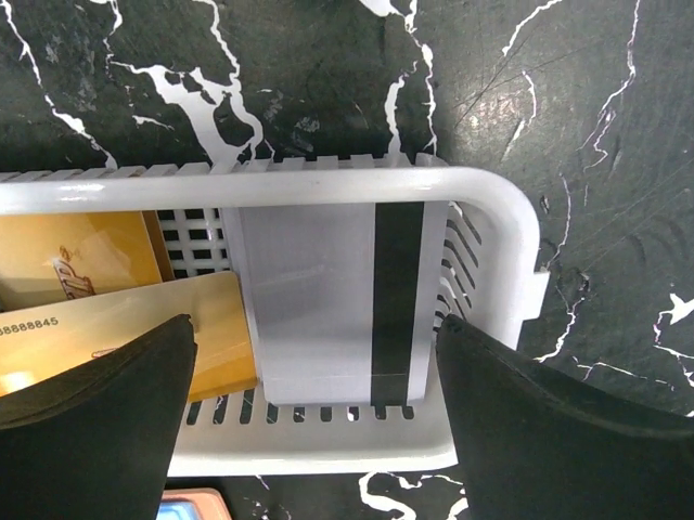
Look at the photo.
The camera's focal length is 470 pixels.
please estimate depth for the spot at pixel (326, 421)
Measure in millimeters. about 166 mm
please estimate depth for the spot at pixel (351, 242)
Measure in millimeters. about 134 mm
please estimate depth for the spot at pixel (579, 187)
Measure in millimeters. about 149 mm
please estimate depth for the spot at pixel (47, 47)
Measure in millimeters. about 122 mm
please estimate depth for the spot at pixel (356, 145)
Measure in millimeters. about 140 mm
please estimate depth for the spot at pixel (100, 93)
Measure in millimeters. about 129 mm
